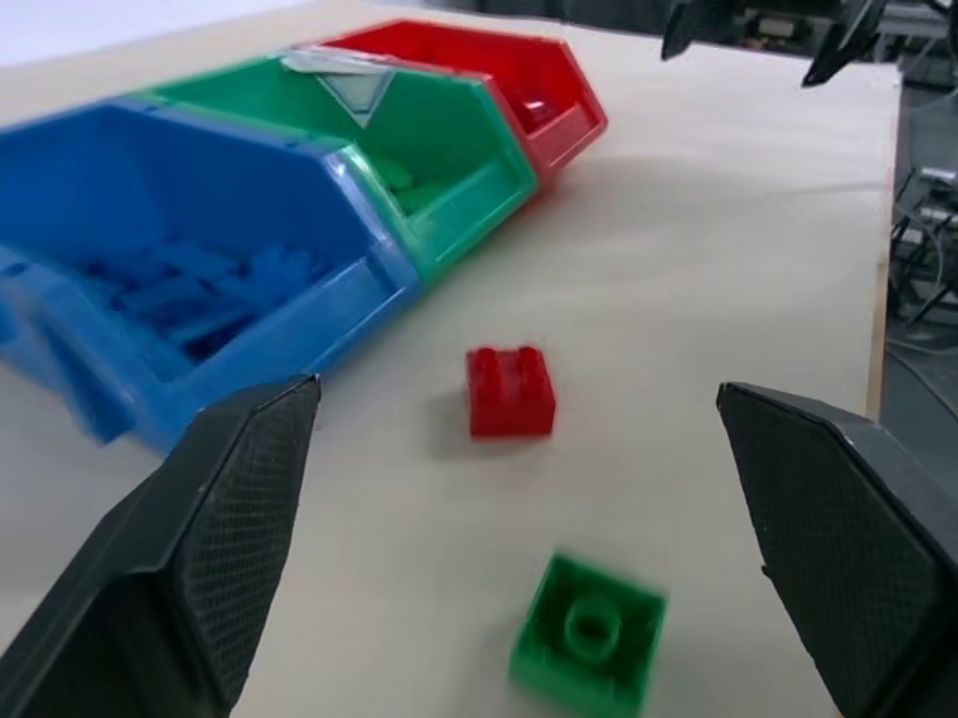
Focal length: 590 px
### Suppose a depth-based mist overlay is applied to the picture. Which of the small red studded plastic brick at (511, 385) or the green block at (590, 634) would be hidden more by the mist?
the small red studded plastic brick

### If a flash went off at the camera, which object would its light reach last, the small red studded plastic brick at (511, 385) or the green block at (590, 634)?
the small red studded plastic brick

